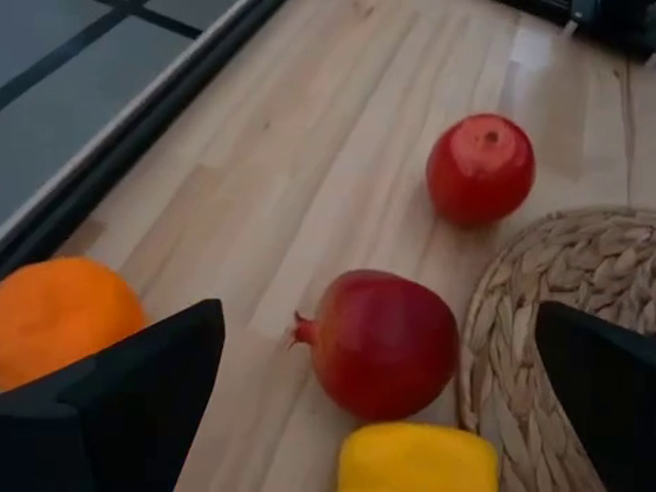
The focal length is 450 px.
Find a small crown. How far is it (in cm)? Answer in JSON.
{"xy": [305, 330], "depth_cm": 23.5}
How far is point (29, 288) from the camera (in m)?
0.212
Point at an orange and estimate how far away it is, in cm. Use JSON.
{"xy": [54, 319], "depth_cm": 20.8}
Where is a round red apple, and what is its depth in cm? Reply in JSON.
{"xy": [480, 168], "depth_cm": 30.7}
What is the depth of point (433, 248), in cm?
34.1
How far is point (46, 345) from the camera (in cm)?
20.2
